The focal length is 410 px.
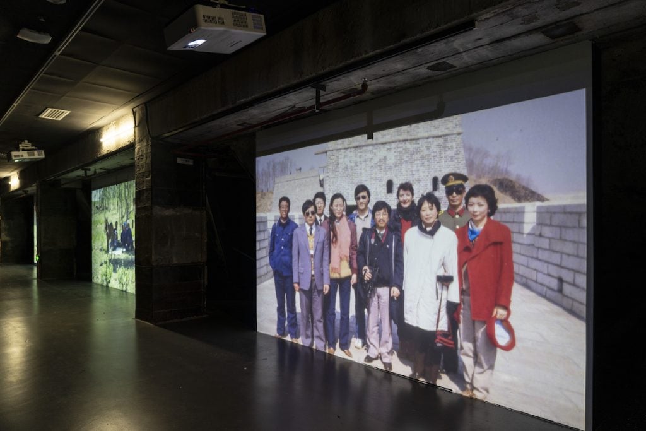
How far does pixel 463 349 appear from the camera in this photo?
346 cm

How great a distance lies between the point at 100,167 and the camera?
966 centimetres

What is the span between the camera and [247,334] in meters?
5.70

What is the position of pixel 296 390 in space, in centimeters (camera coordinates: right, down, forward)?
(-23, 157, 364)

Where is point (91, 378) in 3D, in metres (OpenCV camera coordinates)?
(-2.26, 1.60, 3.96)

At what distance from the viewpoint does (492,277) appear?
3.31m

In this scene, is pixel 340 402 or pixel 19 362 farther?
pixel 19 362

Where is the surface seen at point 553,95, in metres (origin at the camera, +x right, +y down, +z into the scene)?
(1.70, -0.89, 3.00)

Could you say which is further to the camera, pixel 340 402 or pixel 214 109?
pixel 214 109

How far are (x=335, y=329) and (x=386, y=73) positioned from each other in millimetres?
2809

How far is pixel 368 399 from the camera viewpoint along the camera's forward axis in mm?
3434

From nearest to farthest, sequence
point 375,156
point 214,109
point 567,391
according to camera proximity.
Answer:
point 567,391, point 375,156, point 214,109

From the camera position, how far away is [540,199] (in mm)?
3041

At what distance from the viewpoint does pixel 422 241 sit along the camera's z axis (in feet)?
12.5

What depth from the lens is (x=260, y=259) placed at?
18.6 ft

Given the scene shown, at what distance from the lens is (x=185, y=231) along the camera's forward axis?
21.9 feet

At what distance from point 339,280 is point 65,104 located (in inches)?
208

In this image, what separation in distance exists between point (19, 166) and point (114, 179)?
4.97 m

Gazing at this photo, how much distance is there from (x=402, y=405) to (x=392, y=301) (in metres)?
1.02

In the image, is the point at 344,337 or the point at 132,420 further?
the point at 344,337

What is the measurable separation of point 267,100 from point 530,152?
8.56 feet

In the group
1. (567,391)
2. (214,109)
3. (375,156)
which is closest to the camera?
(567,391)

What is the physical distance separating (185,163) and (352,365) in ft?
14.3
